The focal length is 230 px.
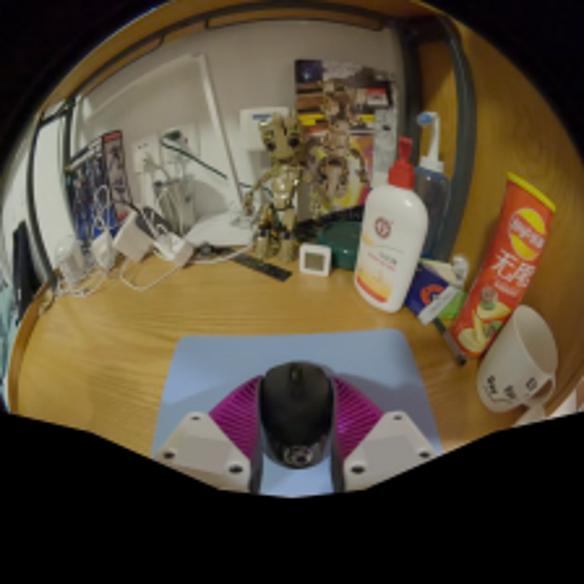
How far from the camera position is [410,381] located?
194 millimetres

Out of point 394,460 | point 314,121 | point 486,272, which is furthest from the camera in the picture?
point 314,121

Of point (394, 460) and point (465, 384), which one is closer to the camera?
point (394, 460)

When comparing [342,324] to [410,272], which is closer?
[410,272]

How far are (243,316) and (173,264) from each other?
196 millimetres

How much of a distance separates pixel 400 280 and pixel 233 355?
19.8cm

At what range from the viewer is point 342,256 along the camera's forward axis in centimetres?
32.8

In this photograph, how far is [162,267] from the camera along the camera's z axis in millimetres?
364

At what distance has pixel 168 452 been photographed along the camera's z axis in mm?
63

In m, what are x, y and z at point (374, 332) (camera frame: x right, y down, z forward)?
(0.094, 0.047, 0.248)

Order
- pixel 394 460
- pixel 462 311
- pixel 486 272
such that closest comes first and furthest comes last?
pixel 394 460, pixel 486 272, pixel 462 311

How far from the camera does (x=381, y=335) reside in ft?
0.799

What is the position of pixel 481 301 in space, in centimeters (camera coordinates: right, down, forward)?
(19.8, 1.0, 17.7)

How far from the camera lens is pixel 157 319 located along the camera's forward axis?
0.269 metres

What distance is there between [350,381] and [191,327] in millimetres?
194

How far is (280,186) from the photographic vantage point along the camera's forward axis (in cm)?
33.7

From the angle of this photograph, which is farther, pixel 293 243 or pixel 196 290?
pixel 293 243

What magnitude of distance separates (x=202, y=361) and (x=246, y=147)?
368 mm

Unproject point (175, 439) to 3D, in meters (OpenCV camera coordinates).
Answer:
(-0.050, 0.064, 0.072)

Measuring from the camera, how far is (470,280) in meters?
0.277

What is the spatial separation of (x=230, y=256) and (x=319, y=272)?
5.87 inches

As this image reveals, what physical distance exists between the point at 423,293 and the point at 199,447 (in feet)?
0.951

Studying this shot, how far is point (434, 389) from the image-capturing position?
185 millimetres
